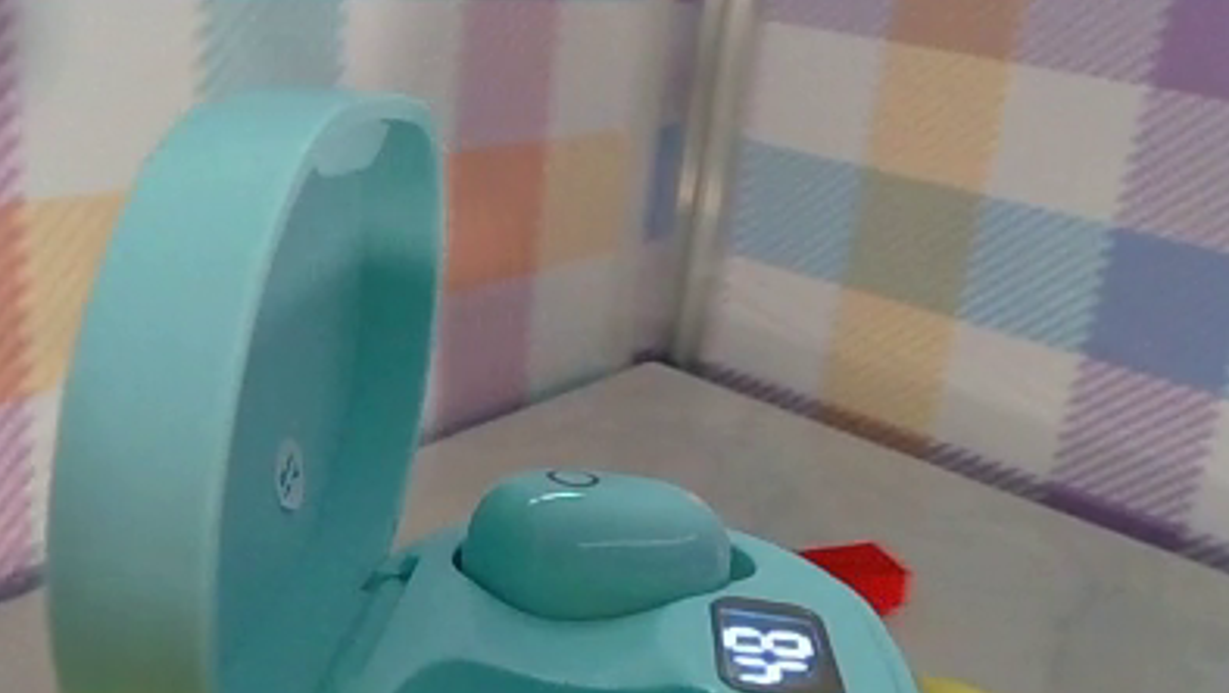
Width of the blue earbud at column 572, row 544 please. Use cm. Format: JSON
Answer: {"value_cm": 1.1}
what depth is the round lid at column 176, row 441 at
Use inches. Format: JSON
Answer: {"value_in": 2.1}
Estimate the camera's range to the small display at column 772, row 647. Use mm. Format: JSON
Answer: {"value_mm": 83}
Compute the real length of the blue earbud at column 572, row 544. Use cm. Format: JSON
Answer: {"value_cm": 2.0}
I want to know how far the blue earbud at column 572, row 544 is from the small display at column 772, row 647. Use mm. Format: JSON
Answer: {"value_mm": 16}
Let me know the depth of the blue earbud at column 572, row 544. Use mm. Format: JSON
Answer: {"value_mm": 87}
